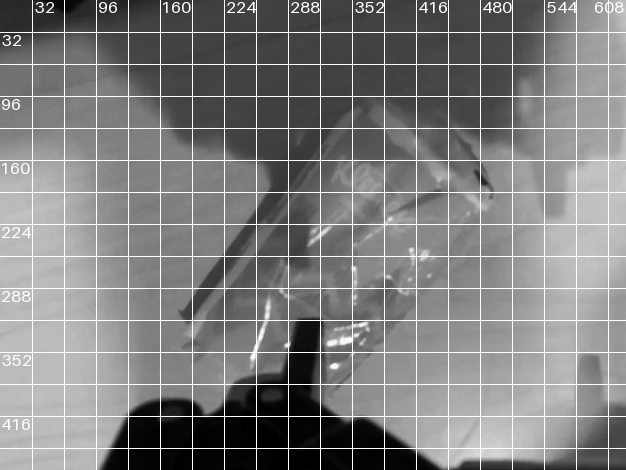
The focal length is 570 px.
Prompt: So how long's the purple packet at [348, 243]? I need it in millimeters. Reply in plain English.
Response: Somewhere around 123 millimetres.

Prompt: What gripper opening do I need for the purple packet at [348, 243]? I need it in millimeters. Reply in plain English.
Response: About 66 millimetres across.

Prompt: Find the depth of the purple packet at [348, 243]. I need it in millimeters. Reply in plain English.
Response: Depth: 191 millimetres.

